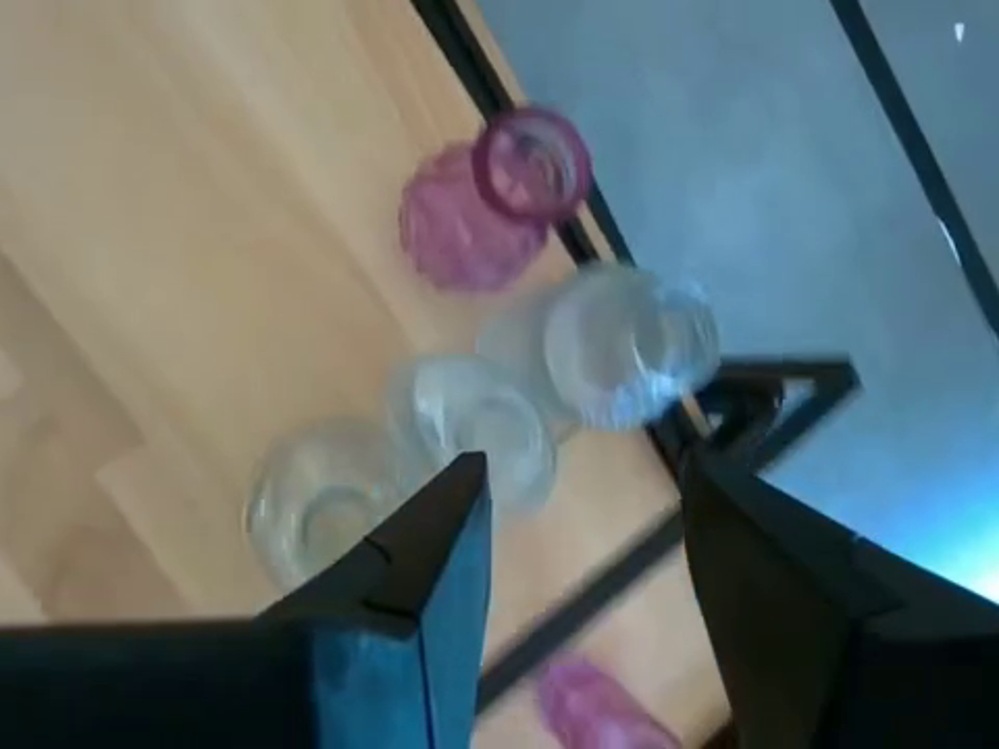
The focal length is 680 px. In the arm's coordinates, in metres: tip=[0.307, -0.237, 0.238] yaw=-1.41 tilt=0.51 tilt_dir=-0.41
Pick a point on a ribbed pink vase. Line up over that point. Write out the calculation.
Ribbed pink vase: at (596, 718)
Where the gripper would land: (410, 444)
Gap right in the picture ~ 0.108 m
Gap up in the picture ~ -0.149 m
Picture right, in the arm's axes = (cos(yaw), sin(yaw)) = (cos(-1.41), sin(-1.41)) = (0.160, -0.987)
Picture up, in the arm's axes = (-sin(yaw), cos(yaw)) = (0.987, 0.160)
Move = gap right * picture right + gap up * picture up = 0.108 * (0.160, -0.987) + (-0.149) * (0.987, 0.160) = (-0.130, -0.130) m
Goal = tip + move = (0.307, -0.237) + (-0.130, -0.130) = (0.177, -0.367) m
Length of the move = sqrt((-0.130)**2 + (-0.130)**2) = 0.184 m
Already lined up (within 0.02 m)? 0.184 >= 0.02, so no
